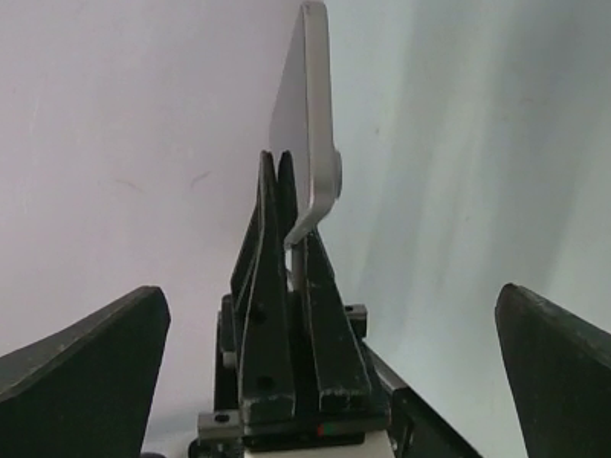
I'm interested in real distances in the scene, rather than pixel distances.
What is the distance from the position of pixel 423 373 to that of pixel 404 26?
14.14 inches

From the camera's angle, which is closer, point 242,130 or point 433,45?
point 433,45

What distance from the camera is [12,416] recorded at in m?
0.079

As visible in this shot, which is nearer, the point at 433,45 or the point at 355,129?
the point at 433,45

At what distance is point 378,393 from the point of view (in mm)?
252

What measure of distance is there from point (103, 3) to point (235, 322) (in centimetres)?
56.3

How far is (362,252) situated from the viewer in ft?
2.312

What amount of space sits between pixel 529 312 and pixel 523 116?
0.403 metres

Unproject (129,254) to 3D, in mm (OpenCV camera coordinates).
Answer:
(-244, 33, 847)

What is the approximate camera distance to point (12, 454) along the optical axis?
0.259ft

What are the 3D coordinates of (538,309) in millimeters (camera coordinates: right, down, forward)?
(46, 16, 118)

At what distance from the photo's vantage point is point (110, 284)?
85.3 centimetres

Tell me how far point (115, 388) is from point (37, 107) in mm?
695

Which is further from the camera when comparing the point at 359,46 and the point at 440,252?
the point at 359,46

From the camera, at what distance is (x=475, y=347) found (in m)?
0.544

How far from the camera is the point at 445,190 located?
22.57 inches

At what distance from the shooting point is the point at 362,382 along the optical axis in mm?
248
